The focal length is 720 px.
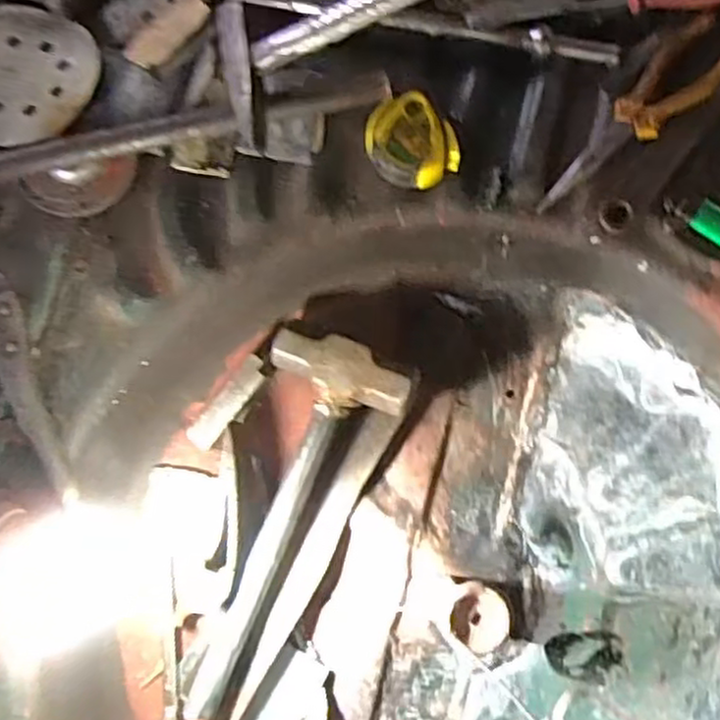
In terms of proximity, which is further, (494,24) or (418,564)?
(418,564)

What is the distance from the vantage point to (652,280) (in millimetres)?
558

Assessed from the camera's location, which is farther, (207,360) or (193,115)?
(207,360)

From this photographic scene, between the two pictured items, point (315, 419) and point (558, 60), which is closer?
point (558, 60)

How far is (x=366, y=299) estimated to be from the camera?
683mm

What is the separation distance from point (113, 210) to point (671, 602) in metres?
0.573

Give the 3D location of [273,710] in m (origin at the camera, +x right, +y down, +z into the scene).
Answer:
(-0.075, 0.306, 0.649)

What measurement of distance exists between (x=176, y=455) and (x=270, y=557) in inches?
5.14

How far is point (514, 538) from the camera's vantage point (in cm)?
63.2

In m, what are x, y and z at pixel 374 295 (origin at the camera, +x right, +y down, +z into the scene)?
(0.014, -0.062, 0.683)

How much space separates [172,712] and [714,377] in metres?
0.548

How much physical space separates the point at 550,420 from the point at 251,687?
13.83 inches

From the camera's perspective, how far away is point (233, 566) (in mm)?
626

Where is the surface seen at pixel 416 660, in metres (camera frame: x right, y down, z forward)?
(0.050, 0.260, 0.634)

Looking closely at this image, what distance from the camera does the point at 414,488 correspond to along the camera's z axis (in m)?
0.646

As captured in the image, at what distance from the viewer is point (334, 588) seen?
0.657 metres

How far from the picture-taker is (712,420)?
0.632 m

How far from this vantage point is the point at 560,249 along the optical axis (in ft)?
1.895

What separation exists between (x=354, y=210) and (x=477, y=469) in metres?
0.263

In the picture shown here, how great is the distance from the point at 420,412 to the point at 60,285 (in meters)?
0.326

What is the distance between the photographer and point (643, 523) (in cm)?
63.9
